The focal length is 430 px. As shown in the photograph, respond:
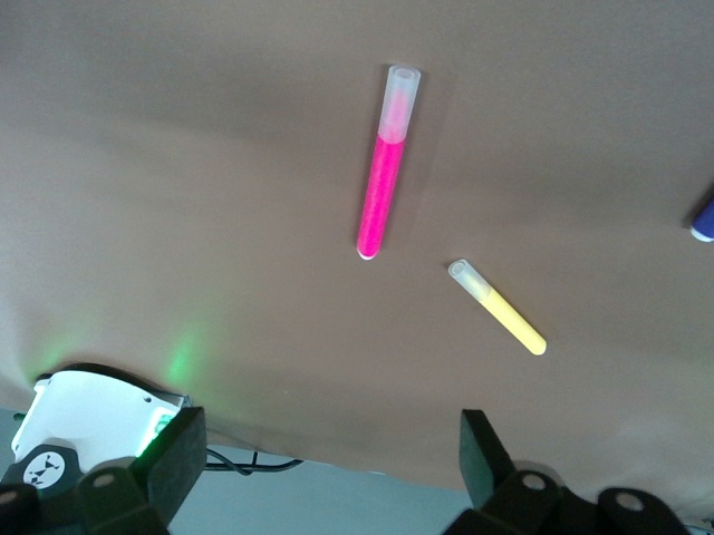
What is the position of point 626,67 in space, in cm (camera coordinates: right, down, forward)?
(12.4, -9.5, 19.9)

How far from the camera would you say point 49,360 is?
20.88 inches

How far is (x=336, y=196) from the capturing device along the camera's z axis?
10.97 inches

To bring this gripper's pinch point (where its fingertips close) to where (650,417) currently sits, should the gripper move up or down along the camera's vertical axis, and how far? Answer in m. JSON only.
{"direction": "down", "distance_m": 0.093}

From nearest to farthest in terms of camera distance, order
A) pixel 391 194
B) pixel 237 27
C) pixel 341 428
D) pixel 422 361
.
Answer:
pixel 237 27, pixel 391 194, pixel 422 361, pixel 341 428

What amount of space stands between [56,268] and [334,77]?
31.3cm

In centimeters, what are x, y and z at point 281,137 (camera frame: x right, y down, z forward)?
(-4.5, -7.8, 24.9)

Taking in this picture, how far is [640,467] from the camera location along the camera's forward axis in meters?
0.565

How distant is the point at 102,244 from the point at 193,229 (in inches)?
3.49

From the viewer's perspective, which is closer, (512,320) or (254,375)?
(512,320)

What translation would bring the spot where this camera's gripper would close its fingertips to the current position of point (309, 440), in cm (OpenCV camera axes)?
(-6.5, 19.0, 48.0)

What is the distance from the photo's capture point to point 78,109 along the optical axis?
0.821ft

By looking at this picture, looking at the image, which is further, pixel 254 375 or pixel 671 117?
pixel 254 375

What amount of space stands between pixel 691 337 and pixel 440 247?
226 mm

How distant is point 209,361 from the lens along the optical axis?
482 mm

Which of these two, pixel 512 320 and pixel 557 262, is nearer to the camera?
pixel 557 262

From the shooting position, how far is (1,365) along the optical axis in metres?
0.560

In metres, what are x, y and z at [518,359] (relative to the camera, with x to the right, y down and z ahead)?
(0.147, 0.081, 0.402)

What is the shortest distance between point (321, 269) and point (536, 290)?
164 mm

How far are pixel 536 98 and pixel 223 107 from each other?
0.166 m

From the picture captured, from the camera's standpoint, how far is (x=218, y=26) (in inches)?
8.10

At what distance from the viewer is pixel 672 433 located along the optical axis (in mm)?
479

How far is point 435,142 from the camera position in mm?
240

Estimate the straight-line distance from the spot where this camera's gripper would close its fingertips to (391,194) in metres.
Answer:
0.150

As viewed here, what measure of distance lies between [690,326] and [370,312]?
0.826ft

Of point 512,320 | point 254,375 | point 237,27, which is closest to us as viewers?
point 237,27

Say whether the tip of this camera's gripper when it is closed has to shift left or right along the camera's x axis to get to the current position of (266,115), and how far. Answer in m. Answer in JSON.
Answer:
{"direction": "left", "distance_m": 0.042}
